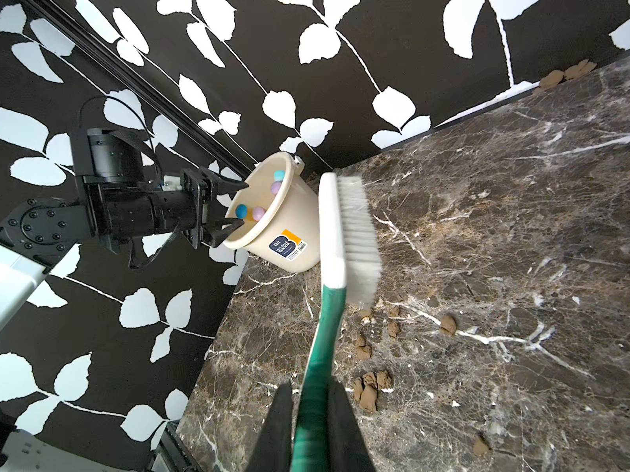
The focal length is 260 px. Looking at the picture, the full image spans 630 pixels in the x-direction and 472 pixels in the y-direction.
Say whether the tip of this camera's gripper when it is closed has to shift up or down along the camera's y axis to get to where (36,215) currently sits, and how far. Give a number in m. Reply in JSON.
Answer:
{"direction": "up", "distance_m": 0.072}

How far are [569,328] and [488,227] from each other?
0.145 metres

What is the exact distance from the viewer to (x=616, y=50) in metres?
0.399

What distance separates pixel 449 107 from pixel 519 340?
426 millimetres

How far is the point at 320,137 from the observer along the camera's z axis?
0.706 meters

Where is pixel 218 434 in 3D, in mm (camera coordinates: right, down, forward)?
(-205, 391, 544)

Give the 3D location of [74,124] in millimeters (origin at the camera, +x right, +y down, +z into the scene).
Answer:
(-578, -250, 623)

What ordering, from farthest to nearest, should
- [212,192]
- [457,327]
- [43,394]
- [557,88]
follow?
[43,394] → [557,88] → [212,192] → [457,327]

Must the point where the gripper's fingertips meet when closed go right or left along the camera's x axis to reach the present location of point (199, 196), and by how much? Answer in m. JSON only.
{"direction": "left", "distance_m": 0.161}

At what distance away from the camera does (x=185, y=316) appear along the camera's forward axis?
2.454 ft

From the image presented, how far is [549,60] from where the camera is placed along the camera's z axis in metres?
0.432

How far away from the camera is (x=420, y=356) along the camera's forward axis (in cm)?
35.6

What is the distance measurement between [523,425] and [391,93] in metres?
0.533

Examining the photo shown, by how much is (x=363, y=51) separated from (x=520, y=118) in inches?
11.24

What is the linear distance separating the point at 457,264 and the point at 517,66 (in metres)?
0.332

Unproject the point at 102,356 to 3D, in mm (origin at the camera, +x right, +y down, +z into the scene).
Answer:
(-509, 269, 611)

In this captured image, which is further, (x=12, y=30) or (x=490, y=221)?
(x=12, y=30)

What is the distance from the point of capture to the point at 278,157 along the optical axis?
551mm

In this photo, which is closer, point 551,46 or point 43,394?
point 551,46

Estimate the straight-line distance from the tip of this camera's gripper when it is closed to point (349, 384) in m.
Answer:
0.353

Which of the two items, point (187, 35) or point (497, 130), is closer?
point (497, 130)

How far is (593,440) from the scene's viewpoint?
0.231 meters

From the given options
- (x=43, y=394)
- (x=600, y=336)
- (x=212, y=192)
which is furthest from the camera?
(x=43, y=394)

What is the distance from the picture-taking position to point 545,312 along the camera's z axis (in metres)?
0.294

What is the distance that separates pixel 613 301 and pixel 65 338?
0.918m

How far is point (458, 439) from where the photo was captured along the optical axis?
0.288 m

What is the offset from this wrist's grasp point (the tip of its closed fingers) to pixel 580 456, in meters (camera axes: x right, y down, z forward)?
(0.232, 0.125, 0.137)
